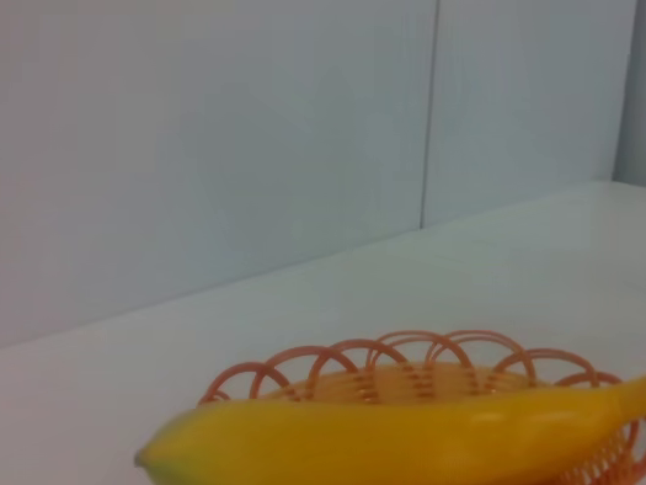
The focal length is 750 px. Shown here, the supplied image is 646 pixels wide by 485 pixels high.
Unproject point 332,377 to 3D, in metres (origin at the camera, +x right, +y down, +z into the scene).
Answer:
(0.004, 0.059, 0.327)

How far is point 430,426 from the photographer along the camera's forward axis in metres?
0.263

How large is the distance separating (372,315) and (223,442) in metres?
0.256

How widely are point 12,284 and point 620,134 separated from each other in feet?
2.466

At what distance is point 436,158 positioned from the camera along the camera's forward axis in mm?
669

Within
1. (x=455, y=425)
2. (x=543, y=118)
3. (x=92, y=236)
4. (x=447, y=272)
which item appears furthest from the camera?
(x=543, y=118)

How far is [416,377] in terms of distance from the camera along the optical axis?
1.121 feet

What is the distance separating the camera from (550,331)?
0.473 meters

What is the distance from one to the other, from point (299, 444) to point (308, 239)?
0.338 metres

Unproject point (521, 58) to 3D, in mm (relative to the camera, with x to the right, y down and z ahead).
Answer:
(189, -176, 724)

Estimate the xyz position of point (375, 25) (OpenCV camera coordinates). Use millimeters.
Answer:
(40, -165, 570)

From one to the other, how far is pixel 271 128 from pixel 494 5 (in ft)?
0.897

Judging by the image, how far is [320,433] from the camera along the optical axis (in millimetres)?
250

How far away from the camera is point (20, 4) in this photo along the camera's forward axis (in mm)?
381

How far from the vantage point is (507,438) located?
0.882 feet

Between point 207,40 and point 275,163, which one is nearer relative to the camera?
point 207,40

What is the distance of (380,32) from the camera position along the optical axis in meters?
0.575

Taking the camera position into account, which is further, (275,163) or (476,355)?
(275,163)

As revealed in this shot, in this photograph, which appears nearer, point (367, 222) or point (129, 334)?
point (129, 334)

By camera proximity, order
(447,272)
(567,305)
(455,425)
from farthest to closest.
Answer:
(447,272)
(567,305)
(455,425)

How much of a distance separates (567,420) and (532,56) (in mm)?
533

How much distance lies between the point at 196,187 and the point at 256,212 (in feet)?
0.191

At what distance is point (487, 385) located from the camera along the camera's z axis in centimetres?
34.4
